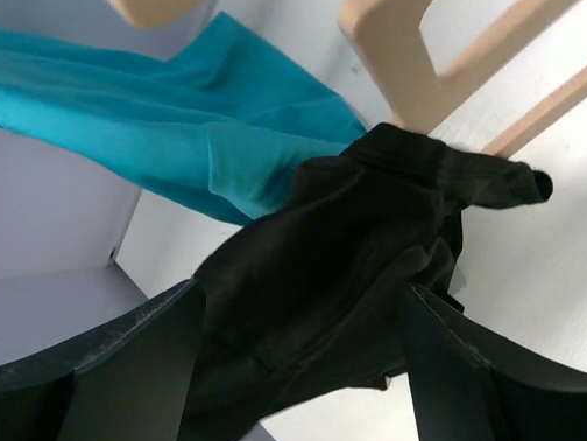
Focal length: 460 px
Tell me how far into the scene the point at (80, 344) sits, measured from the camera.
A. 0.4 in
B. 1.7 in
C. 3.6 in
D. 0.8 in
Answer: C
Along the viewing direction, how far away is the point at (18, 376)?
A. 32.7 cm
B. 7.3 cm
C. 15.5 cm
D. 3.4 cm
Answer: B
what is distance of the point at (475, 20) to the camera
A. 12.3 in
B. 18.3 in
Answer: B
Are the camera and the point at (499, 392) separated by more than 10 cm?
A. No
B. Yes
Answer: A
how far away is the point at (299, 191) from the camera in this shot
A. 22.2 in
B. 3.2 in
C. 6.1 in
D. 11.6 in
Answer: C
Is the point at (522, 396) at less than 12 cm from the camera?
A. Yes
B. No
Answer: A
